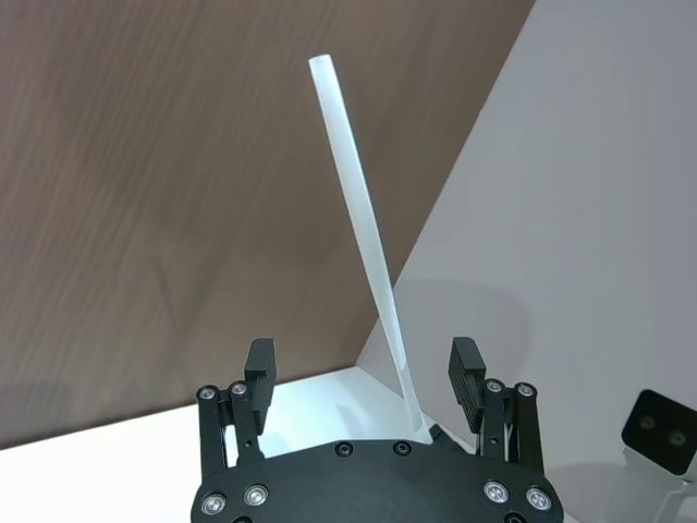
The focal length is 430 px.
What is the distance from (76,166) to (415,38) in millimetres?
360

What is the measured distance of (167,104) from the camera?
0.967ft

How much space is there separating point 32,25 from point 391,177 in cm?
40.6

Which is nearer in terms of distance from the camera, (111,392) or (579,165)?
(111,392)

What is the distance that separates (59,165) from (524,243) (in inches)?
21.81

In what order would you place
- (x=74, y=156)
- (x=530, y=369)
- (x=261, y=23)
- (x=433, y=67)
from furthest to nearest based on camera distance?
1. (x=530, y=369)
2. (x=433, y=67)
3. (x=261, y=23)
4. (x=74, y=156)

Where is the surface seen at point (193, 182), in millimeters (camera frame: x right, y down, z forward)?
(-124, -57, 337)

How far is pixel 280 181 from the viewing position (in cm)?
41.1

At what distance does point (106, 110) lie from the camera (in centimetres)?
26.5

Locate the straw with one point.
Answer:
[359, 208]

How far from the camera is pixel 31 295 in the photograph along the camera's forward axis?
27.6 centimetres

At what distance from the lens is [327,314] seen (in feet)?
1.992

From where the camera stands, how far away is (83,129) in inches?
10.16

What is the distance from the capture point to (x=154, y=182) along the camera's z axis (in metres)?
0.310

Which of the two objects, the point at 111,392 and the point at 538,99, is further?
the point at 538,99

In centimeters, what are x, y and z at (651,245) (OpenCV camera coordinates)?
(36.5, -1.1, 51.4)

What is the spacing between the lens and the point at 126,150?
0.285m

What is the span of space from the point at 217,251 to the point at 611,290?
1.573 ft
